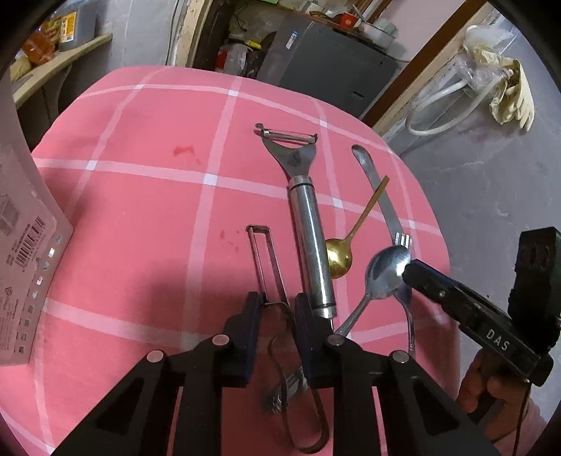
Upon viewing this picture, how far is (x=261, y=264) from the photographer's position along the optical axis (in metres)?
0.136

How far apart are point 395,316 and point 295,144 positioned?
17.1 cm

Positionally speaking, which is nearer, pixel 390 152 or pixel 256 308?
pixel 256 308

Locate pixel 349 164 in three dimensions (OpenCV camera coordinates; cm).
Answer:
(7.4, -8.1, 20.1)

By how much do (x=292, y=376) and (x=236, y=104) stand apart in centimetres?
22.5

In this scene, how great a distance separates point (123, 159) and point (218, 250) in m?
0.105

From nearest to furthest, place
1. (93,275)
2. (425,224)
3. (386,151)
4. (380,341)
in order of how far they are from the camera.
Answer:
(93,275), (380,341), (425,224), (386,151)

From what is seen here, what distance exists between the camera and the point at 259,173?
0.524ft

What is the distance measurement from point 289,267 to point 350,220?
0.070 m

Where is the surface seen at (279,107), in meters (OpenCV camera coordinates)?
(0.003, -0.142, 0.193)

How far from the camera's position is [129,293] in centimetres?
9.9

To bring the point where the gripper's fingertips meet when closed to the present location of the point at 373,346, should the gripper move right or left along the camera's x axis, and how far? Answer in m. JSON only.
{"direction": "right", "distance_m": 0.070}

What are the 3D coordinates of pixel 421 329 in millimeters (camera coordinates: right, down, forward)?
(126, 73, 147)

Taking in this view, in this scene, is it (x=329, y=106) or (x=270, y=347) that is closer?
(x=270, y=347)

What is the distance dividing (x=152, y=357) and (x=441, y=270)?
268 mm

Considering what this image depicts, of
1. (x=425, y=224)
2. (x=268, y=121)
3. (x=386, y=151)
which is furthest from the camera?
(x=386, y=151)

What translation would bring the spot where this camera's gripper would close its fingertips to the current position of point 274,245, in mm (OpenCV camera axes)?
(-2, -34, 13)

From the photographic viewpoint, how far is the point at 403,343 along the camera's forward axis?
0.137 m

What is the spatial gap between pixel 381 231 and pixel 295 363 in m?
0.135

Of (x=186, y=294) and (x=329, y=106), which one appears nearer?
(x=186, y=294)

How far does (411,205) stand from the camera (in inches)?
8.44

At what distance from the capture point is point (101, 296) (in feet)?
0.298

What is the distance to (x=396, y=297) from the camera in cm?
15.5

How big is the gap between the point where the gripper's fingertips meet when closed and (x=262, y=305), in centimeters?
1.6

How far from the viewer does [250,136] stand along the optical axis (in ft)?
0.546

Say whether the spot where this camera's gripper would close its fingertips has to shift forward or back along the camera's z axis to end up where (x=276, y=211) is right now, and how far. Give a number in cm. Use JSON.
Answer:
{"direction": "forward", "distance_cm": 2.3}

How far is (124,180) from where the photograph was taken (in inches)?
4.75
